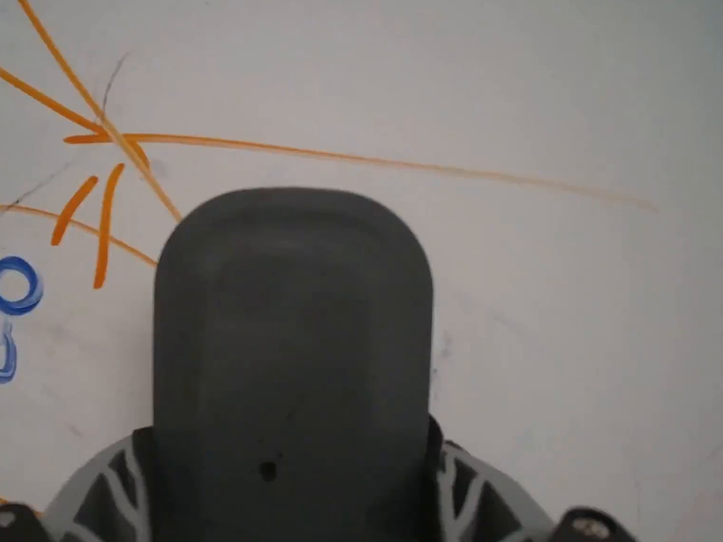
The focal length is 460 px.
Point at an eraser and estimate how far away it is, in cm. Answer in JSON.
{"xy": [291, 378], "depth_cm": 9.3}
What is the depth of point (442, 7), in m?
0.11
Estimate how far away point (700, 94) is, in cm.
10.1
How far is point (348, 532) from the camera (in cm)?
9.8
